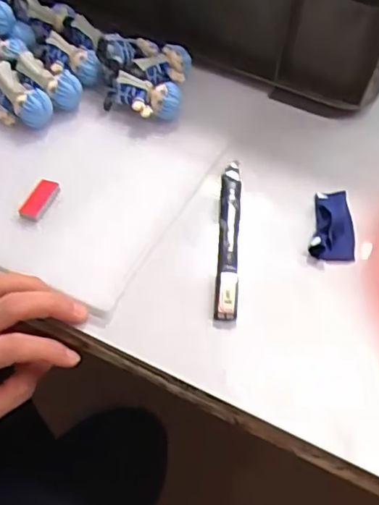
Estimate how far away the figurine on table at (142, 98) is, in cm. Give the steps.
Edges: (108, 88), (180, 104)
True span ≈ 6.0 cm
Apparent span = √((180 − 108)² + (104 − 88)²) = 74 px
Focal length ≈ 560 px
Distance = focal length × true span ÷ apparent span = 560 × 6.0 ÷ 74 = 45.4 cm
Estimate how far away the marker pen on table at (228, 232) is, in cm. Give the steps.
Edges: (232, 161), (224, 321)
True span ≈ 11.3 cm
Apparent span = √((232 − 224)² + (321 − 161)²) = 160 px
Distance = focal length × true span ÷ apparent span = 560 × 11.3 ÷ 160 = 39.5 cm
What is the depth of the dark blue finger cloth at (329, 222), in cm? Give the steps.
Edges: (331, 192), (331, 262)
True span ≈ 5.1 cm
Apparent span = 262 − 192 = 70 px
Distance = focal length × true span ÷ apparent span = 560 × 5.1 ÷ 70 = 40.8 cm
